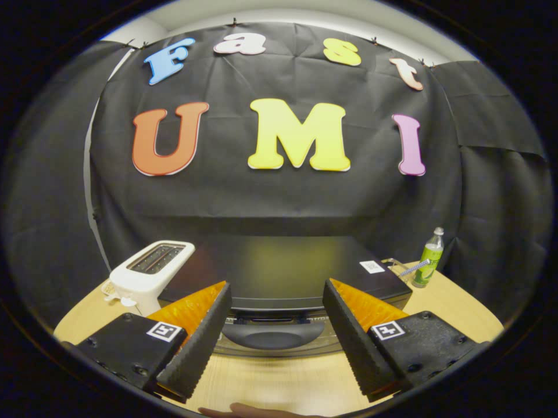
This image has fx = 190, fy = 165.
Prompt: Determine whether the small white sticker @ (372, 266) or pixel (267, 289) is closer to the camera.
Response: pixel (267, 289)

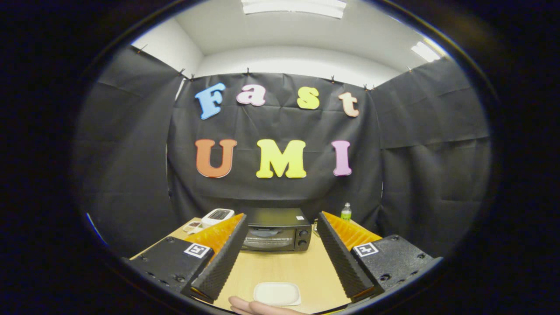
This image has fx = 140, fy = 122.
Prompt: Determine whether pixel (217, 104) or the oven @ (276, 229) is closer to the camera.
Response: the oven @ (276, 229)

